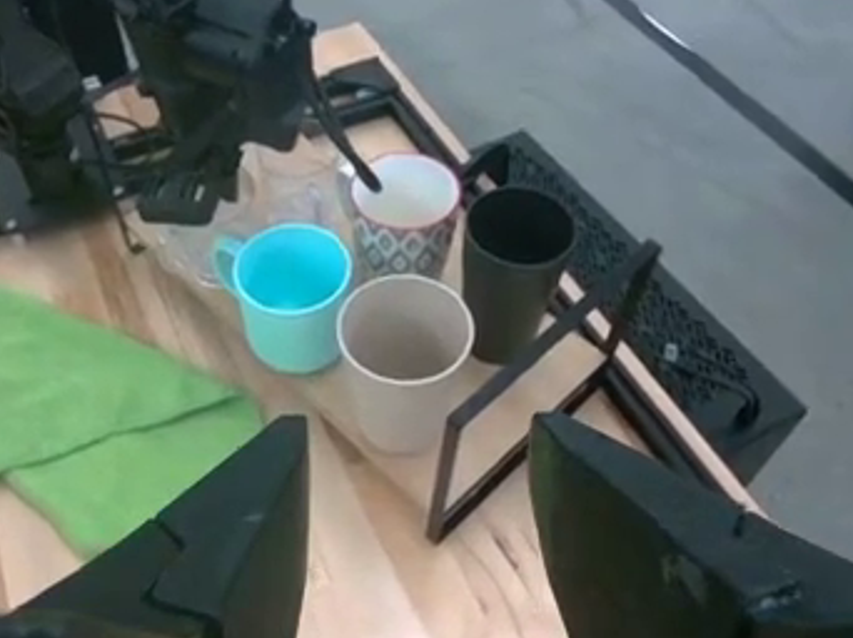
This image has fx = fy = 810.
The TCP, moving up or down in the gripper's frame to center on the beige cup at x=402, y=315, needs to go 6 in down.
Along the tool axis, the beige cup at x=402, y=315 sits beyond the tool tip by 17 in.
